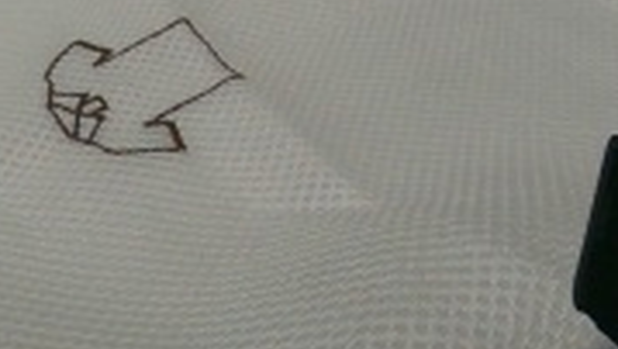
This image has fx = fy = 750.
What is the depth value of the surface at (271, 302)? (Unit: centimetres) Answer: Approx. 18.0 centimetres
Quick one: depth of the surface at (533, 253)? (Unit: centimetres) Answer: Approx. 20.1 centimetres
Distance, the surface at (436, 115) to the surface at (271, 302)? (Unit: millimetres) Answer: Approx. 93 millimetres
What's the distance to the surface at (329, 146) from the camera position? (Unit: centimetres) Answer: Approx. 22.9 centimetres
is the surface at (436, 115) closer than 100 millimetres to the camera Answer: No
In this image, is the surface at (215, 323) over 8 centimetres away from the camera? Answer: Yes
